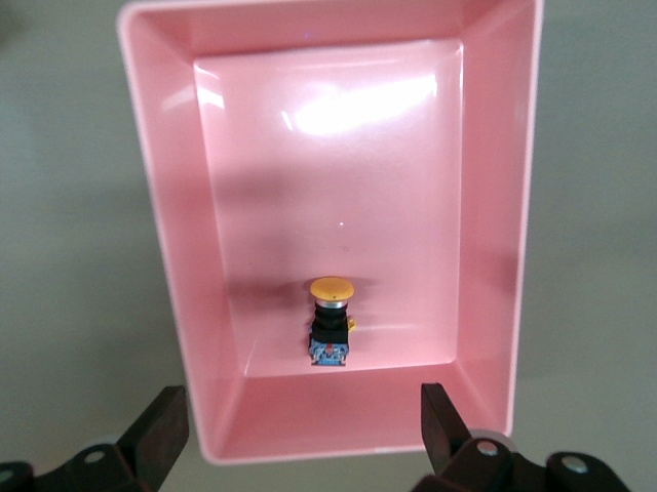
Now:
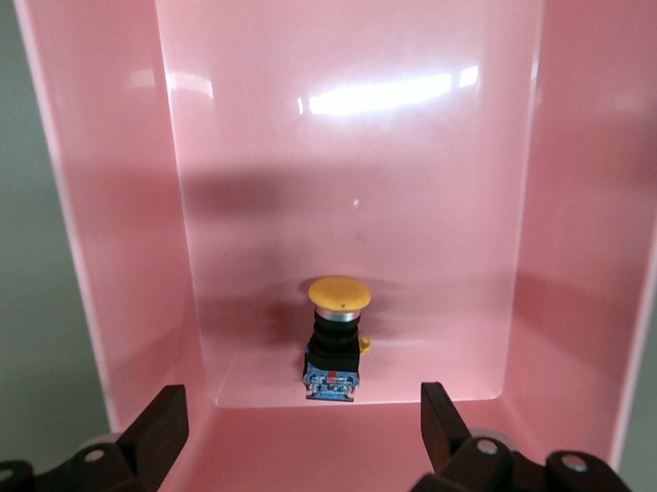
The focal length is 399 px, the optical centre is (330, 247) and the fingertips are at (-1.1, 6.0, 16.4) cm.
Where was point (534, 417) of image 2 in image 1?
[475, 374]
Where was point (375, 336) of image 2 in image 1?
[359, 318]
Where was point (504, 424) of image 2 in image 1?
[458, 383]
